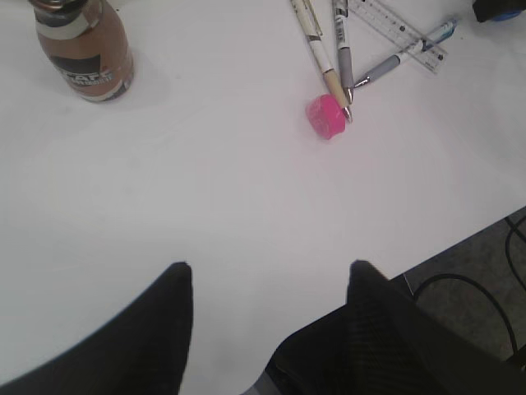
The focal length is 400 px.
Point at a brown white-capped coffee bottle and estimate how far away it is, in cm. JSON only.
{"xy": [83, 45], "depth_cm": 26.2}
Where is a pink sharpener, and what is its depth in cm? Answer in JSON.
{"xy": [327, 117], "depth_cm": 36.2}
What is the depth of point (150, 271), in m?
0.350
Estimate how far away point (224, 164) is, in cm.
37.2
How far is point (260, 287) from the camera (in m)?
0.367
